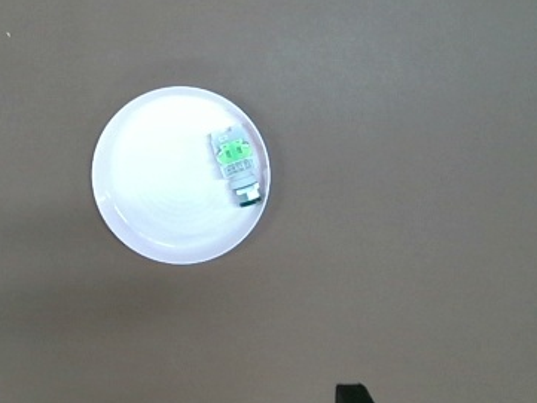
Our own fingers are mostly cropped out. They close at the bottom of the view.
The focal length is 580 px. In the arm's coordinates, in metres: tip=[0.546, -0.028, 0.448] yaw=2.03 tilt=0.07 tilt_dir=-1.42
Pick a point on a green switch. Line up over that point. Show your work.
Green switch: pixel (238, 164)
Spot straight below the gripper: (216, 202)
Error right in the picture ≈ 0.024 m
Error up in the picture ≈ 0.042 m
Picture right, in the arm's axes = (cos(yaw), sin(yaw)) = (cos(2.03), sin(2.03)) = (-0.443, 0.896)
Picture up, in the arm's axes = (-sin(yaw), cos(yaw)) = (-0.896, -0.443)
Move = error right × picture right + error up × picture up = 0.024 × (-0.443, 0.896) + 0.042 × (-0.896, -0.443) = (-0.048, 0.003) m
New position = tip + move = (0.546, -0.028) + (-0.048, 0.003) = (0.498, -0.025) m
Length of the move = √((-0.048)² + 0.003²) = 0.048 m
Lined up before moving (within 0.02 m)? 0.048 ≥ 0.02, so no
